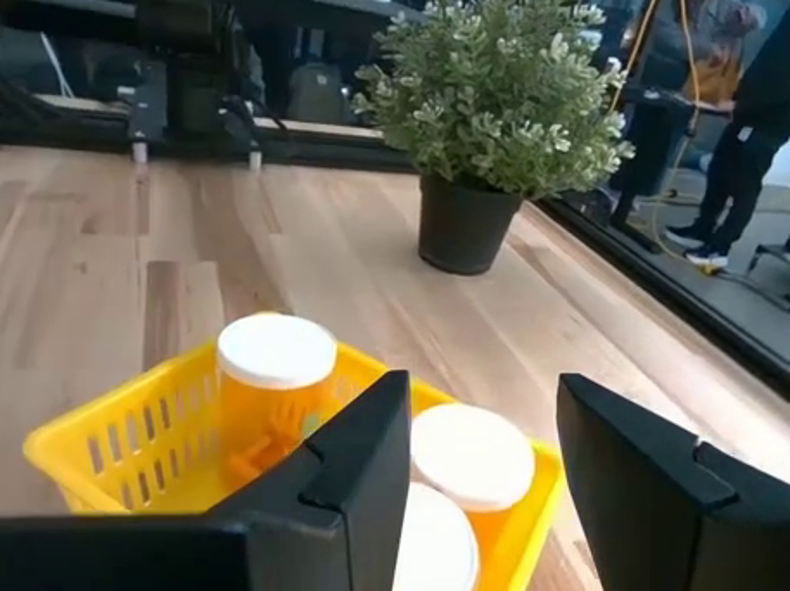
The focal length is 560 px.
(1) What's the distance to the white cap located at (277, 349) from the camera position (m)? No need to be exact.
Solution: roughly 0.22m
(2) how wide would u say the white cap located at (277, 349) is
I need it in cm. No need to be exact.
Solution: roughly 4cm
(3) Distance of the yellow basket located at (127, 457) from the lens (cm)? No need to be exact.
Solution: roughly 20cm
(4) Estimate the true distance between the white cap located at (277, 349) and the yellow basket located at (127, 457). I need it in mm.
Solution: roughly 66mm
